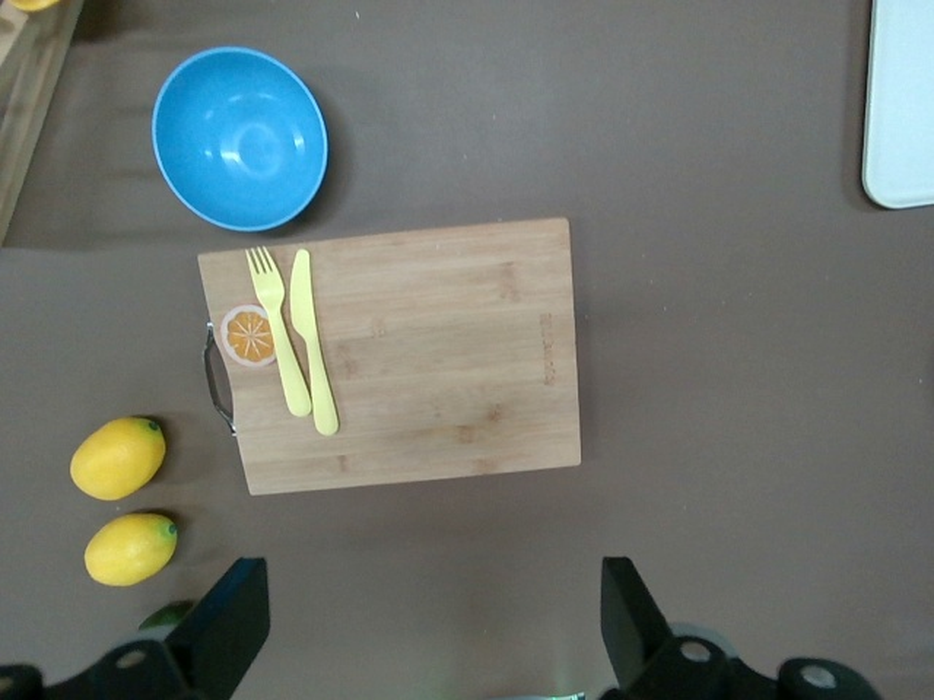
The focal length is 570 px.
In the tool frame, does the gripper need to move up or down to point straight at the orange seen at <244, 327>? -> The gripper should go up.
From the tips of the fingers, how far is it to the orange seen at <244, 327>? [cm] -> It's 40.4 centimetres.
